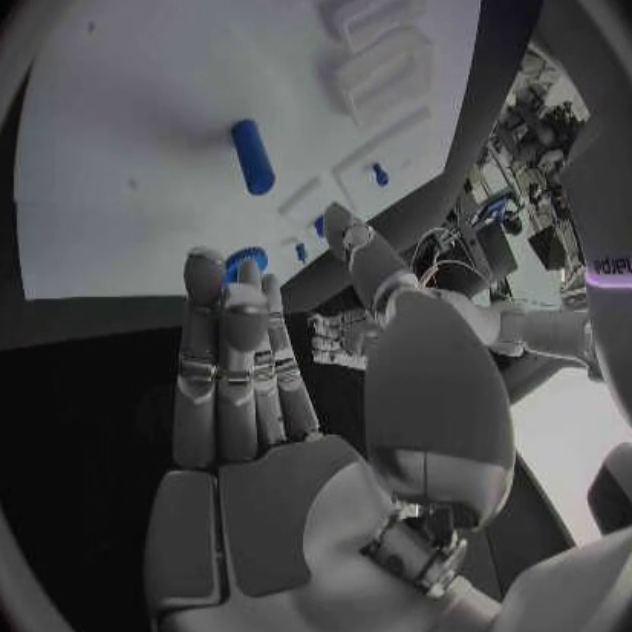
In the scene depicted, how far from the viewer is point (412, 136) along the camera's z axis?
17.6cm

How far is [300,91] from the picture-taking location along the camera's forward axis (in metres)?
0.104

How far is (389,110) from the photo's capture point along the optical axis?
0.140m

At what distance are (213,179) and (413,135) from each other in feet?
0.659

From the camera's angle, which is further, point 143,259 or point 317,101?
point 143,259

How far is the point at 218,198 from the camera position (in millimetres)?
146

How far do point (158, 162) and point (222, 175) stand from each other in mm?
48

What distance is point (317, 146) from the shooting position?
152 millimetres

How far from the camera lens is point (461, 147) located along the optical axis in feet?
0.747

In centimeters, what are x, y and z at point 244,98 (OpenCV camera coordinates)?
(-4.2, -10.0, 9.0)

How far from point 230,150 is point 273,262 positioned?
191 mm

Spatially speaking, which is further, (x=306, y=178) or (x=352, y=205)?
(x=352, y=205)

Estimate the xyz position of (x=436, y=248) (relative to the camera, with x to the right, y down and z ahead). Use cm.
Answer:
(76.5, -34.6, 114.5)

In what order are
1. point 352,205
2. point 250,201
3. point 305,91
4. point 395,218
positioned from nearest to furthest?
point 305,91
point 250,201
point 352,205
point 395,218

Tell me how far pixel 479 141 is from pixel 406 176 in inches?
6.15

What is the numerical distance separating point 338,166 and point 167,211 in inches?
6.22

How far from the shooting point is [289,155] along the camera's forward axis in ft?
0.488

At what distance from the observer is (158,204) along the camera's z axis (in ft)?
0.378

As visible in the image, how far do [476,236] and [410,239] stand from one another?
952 mm

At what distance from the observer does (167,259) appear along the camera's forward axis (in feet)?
0.569

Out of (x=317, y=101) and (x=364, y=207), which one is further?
(x=364, y=207)

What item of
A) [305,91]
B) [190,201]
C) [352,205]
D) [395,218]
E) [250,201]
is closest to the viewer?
[305,91]

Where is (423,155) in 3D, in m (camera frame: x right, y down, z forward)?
(0.136, -0.166, 0.212)
